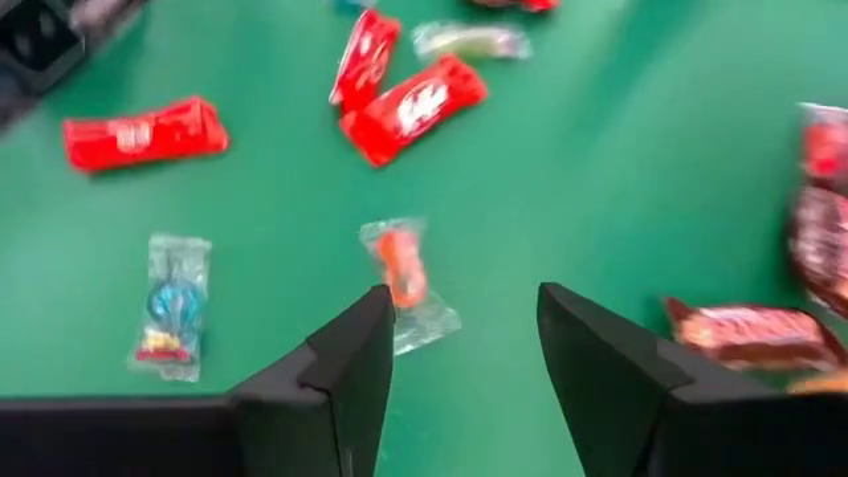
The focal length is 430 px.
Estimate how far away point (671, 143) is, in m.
0.298
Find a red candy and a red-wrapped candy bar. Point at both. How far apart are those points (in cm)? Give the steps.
Red candy: pixel (445, 88), depth ≈ 27.8 cm
Red-wrapped candy bar: pixel (751, 337), depth ≈ 22.9 cm
Offset in the image plane ≈ 22.1 cm
Depth offset = 27.8 - 22.9 = 4.9 cm
Total distance = √(offset in the image plane² + depth offset²) = √(22.1² + 4.9²) = 22.6 cm
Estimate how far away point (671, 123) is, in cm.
30.5
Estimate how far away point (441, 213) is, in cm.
26.4
